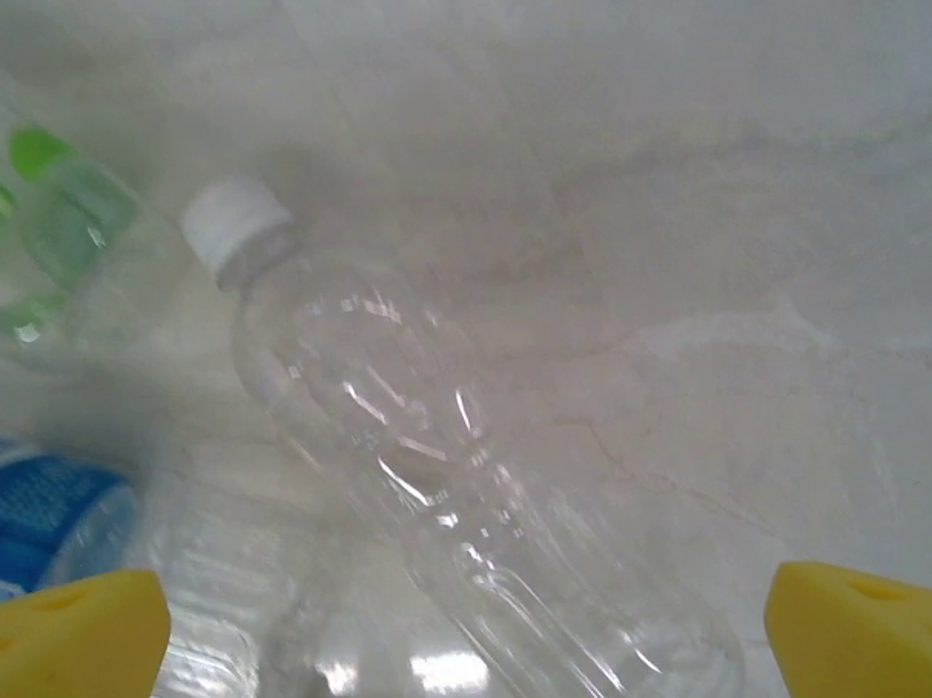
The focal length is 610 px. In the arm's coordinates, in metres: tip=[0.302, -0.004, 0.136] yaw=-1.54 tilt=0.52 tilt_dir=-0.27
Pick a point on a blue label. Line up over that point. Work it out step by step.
Blue label: pixel (26, 502)
Spot straight below the gripper: (405, 482)
Error right in the image ≈ -0.100 m
Error up in the image ≈ 0.005 m (measured in the arm's xy plane; from this camera angle, the point appears below the landing spot)
Image right, in the arm's axes = (cos(yaw), sin(yaw)) = (cos(-1.54), sin(-1.54)) = (0.031, -1.000)
Image up, in the arm's axes = (-sin(yaw), cos(yaw)) = (1.000, 0.031)
Move = error right × image right + error up × image up = -0.100 × (0.031, -1.000) + 0.005 × (1.000, 0.031) = (0.002, 0.100) m
Goal = tip + move = (0.302, -0.004) + (0.002, 0.100) = (0.304, 0.096) m
Distance to move = √(0.002² + 0.100²) = 0.100 m
Lined up before the move (within 0.02 m)? 0.100 ≥ 0.02, so no
